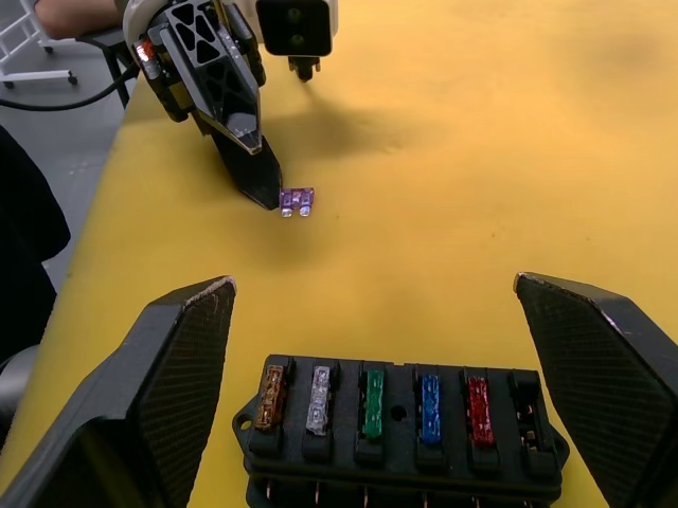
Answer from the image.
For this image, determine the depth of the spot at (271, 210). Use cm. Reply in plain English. The spot at (271, 210) appears at a camera distance of 23.5 cm.
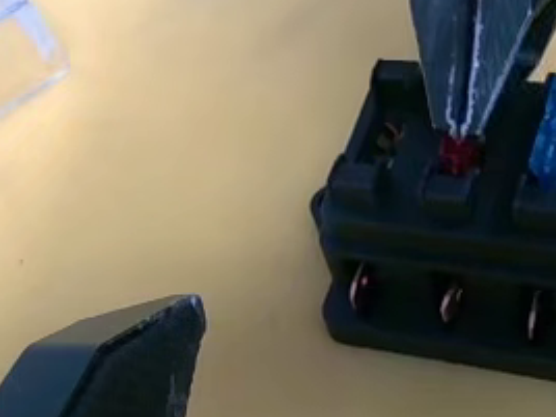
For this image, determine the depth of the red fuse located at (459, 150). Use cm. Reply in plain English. The red fuse located at (459, 150) appears at a camera distance of 12.5 cm.
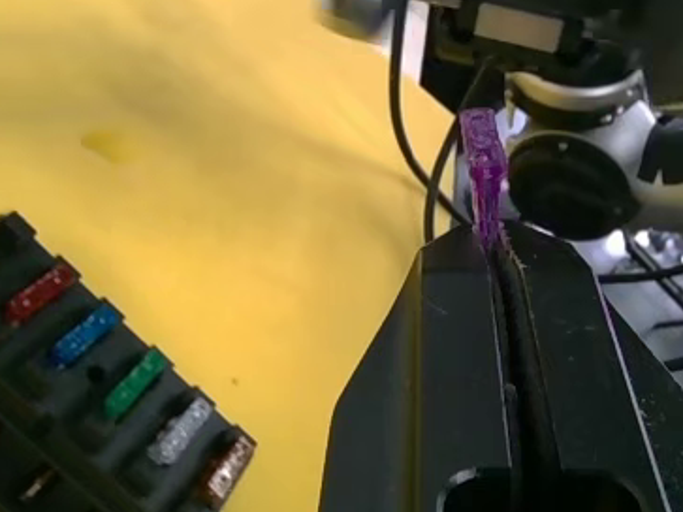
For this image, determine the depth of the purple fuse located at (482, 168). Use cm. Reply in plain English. The purple fuse located at (482, 168) appears at a camera distance of 10.0 cm.
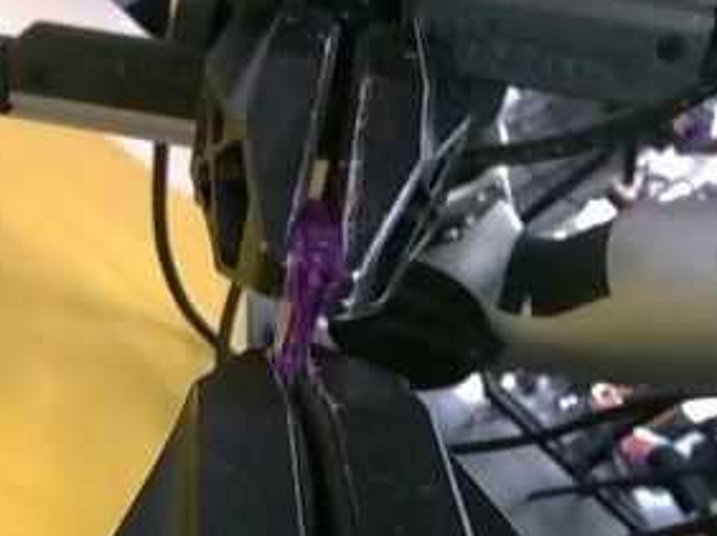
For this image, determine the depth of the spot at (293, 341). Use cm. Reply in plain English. The spot at (293, 341) appears at a camera distance of 10.4 cm.
